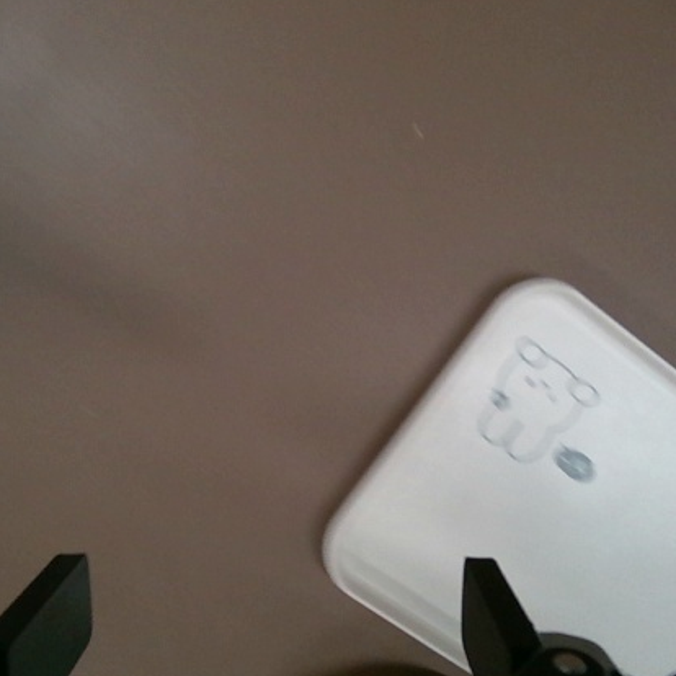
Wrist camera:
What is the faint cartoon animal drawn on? It is drawn on the white tray-like object.
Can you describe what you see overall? I'm looking at a mostly bare brown surface. Part of a white, round-cornered object with a raised rim and a simple animal drawing is at the lower right. The dark tips of my gripper show along the bottom edge.
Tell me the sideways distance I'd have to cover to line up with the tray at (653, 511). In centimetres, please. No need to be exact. right: 22 cm
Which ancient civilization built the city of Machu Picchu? The Inca civilization built Machu Picchu.
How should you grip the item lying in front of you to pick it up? Pinch it by its rim.
